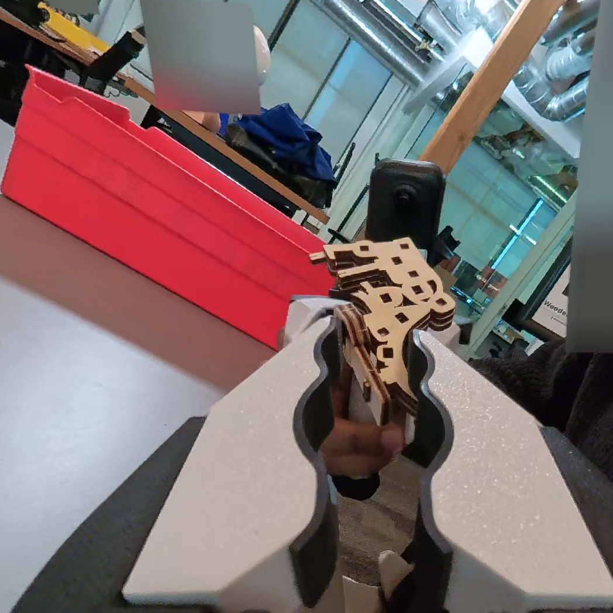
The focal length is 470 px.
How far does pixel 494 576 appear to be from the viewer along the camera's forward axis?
0.058 metres

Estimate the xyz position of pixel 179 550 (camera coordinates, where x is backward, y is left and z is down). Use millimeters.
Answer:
(-69, 18, 36)

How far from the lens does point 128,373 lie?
30.4 cm

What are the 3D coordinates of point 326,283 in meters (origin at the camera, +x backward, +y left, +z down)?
(-0.457, -0.024, -0.017)

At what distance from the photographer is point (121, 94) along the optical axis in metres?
4.937

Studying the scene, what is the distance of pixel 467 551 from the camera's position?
62 millimetres

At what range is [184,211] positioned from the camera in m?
0.445

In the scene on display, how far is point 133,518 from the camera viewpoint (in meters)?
0.075

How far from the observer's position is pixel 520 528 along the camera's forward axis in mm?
64

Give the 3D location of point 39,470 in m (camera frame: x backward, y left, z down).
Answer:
(-0.203, 0.104, 0.068)

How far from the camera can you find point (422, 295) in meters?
0.150

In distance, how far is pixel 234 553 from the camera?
0.220 ft
